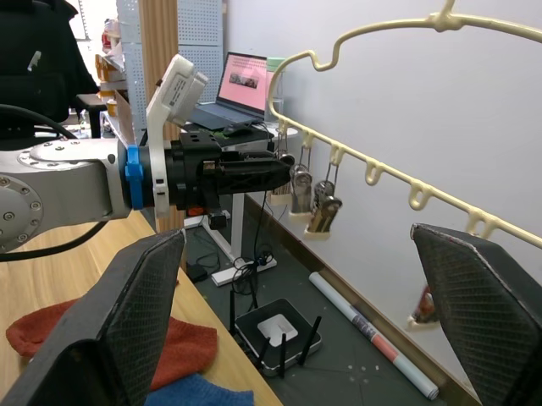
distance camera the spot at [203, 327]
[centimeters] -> About 39.4 cm
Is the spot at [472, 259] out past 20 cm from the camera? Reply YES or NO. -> NO
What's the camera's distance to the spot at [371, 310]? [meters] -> About 1.166 m
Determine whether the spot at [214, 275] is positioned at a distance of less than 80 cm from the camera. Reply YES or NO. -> NO
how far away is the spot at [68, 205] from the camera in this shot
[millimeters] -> About 227 mm
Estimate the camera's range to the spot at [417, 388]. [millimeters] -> About 985 mm
